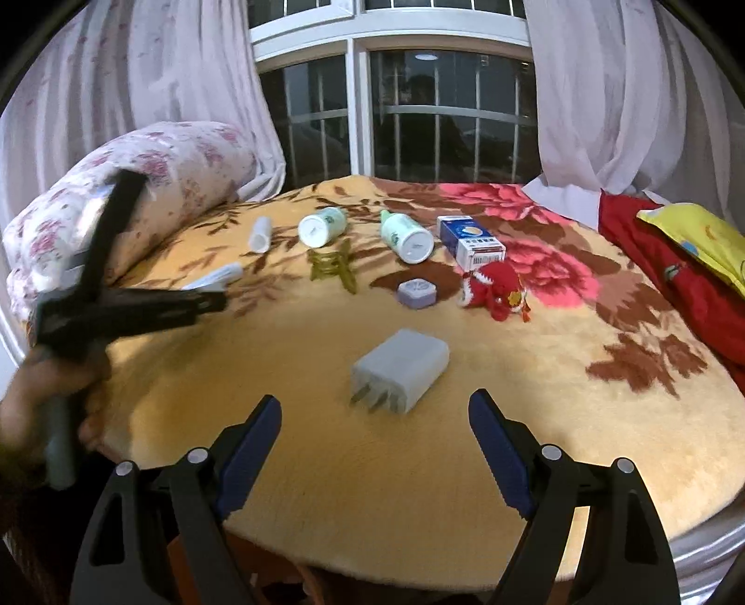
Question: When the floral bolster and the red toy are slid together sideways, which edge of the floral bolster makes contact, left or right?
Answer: Right

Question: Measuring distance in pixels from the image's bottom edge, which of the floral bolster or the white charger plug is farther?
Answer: The floral bolster

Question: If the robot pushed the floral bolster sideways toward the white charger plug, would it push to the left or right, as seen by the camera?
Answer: Right

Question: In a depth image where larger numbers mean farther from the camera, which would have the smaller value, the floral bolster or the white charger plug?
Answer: The white charger plug

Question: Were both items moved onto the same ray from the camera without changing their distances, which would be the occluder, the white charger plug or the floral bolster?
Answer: The white charger plug

